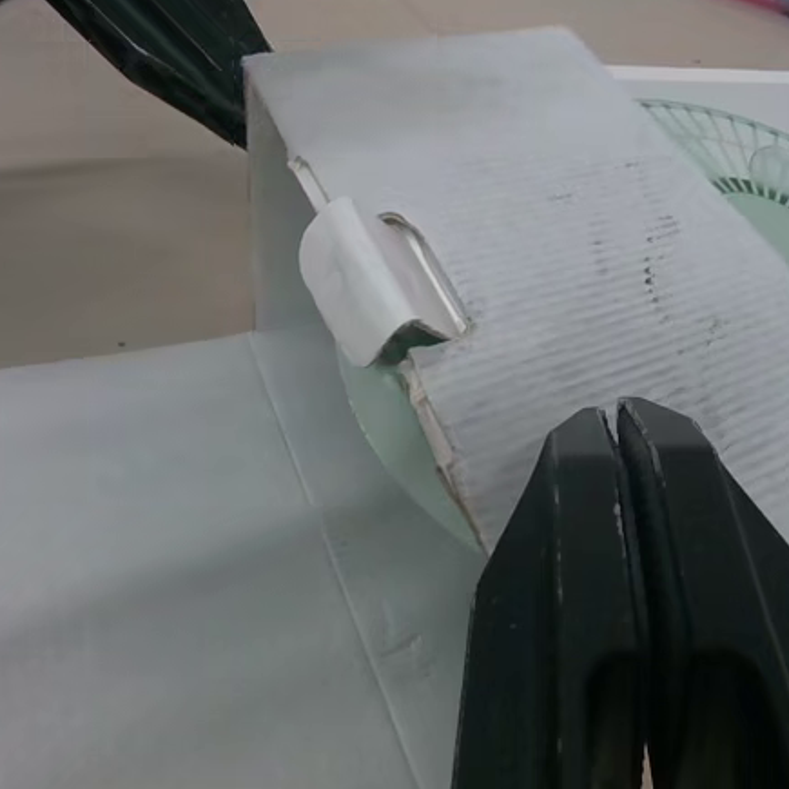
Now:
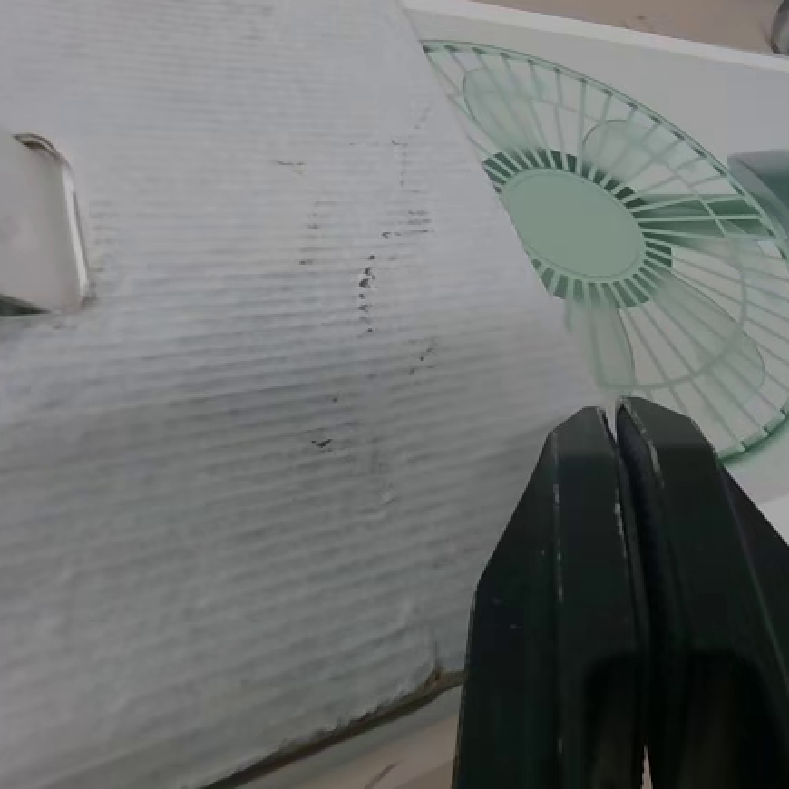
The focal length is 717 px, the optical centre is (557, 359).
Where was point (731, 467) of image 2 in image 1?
out of view
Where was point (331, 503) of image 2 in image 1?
hidden
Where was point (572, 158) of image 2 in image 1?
[747, 182]
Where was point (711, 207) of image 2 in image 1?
out of view
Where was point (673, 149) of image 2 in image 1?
out of view
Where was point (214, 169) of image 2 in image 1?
[513, 212]
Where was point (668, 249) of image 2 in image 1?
out of view
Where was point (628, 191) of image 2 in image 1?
out of view
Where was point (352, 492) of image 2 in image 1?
hidden
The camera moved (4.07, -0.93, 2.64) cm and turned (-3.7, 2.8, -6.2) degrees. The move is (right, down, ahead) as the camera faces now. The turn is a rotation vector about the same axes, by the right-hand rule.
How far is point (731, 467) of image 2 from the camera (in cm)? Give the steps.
Same point in image 1: out of view, so can't triangulate
Depth by eye ≈ 11.8 cm
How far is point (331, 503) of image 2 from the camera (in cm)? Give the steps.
Same point in image 1: hidden, so can't triangulate
Depth by eye ≈ 8.7 cm
